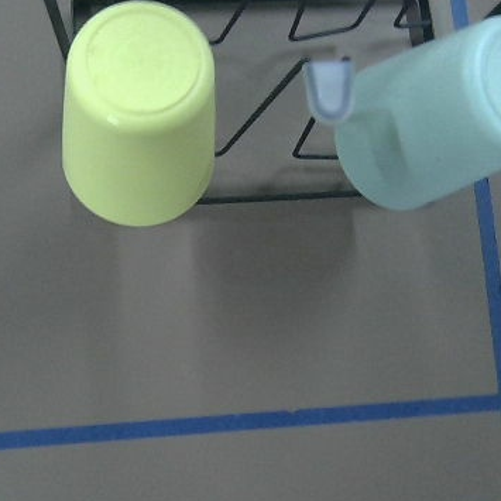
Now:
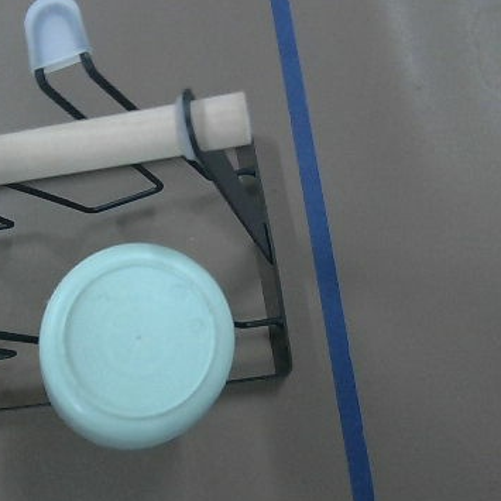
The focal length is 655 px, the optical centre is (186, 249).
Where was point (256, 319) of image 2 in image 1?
hidden
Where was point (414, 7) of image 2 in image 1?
out of view
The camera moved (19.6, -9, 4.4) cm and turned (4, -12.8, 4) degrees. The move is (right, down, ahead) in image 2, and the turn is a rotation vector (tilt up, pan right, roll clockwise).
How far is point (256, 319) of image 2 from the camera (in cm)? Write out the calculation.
Match in image 1: hidden, so can't triangulate
Depth by eye ≈ 32.8 cm
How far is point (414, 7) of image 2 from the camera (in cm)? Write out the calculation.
Match in image 1: out of view, so can't triangulate
Depth by eye ≈ 33.6 cm
